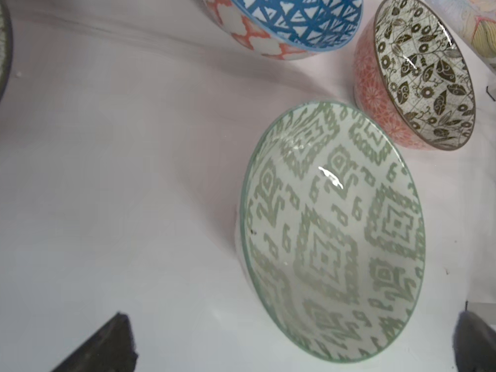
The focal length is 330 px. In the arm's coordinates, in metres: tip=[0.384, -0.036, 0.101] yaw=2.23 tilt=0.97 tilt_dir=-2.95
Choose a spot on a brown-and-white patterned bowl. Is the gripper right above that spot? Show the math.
Brown-and-white patterned bowl: pixel (410, 68)
Going straight down, the gripper lands at: (191, 311)
Gap right in the image ≈ 0.172 m
Gap up in the image ≈ 0.180 m
Image right, in the arm's axes = (cos(yaw), sin(yaw)) = (cos(2.23), sin(2.23)) = (-0.612, 0.790)
Image up, in the arm's axes = (-sin(yaw), cos(yaw)) = (-0.790, -0.612)
Move = gap right * image right + gap up * image up = 0.172 * (-0.612, 0.790) + 0.180 * (-0.790, -0.612) = (-0.247, 0.026) m
Goal = tip + move = (0.384, -0.036) + (-0.247, 0.026) = (0.137, -0.010) m
Length of the move = sqrt((-0.247)^2 + 0.026^2) = 0.248 m
Lined up (within 0.02 m)? 0.248 >= 0.02, so no
